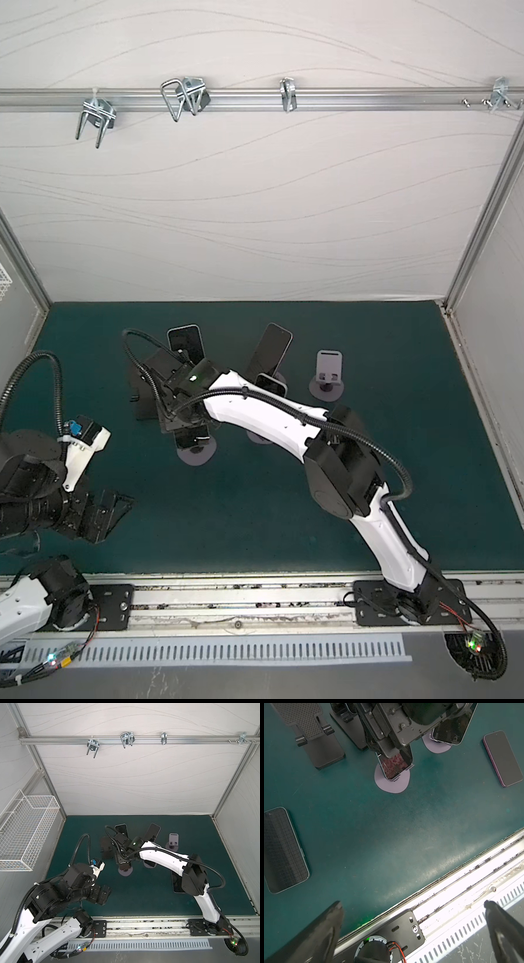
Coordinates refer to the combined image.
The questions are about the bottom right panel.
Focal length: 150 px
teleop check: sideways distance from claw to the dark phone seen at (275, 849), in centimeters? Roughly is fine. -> 26 centimeters to the left, approximately.
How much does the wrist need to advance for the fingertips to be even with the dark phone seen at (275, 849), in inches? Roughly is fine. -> The dark phone seen at (275, 849): 7 inches.
